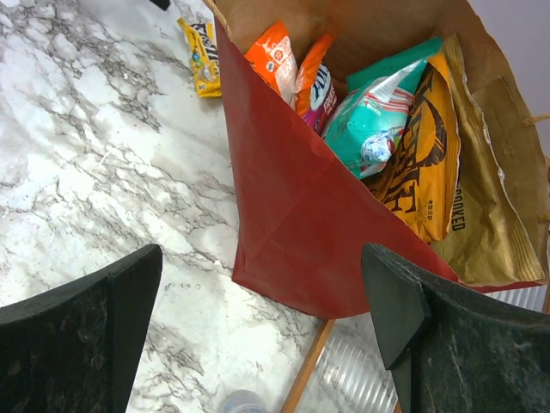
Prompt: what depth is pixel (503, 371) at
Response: 6.1 centimeters.

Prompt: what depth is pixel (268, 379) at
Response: 41.3 centimeters.

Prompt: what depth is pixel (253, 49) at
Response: 36.0 centimeters.

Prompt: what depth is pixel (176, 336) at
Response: 39.7 centimeters.

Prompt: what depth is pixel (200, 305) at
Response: 41.2 centimeters.

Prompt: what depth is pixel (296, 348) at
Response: 43.0 centimeters.

